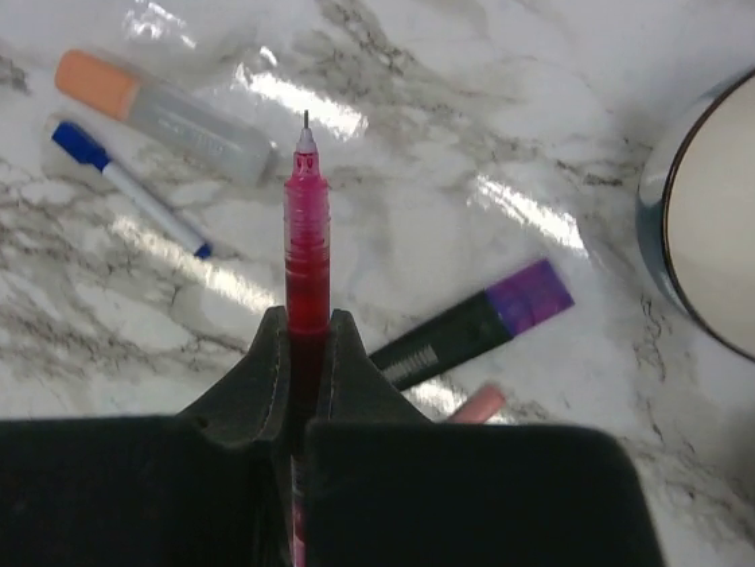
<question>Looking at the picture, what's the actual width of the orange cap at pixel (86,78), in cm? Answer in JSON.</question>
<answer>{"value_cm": 2.3}</answer>
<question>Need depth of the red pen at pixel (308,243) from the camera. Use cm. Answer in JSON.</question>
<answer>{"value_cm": 11.1}</answer>
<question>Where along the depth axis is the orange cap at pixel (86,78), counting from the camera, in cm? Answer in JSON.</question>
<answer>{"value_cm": 26.4}</answer>
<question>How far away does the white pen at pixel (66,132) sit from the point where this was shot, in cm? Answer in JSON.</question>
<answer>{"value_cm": 27.6}</answer>
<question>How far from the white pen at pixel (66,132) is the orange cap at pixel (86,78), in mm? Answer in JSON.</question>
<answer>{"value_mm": 32}</answer>
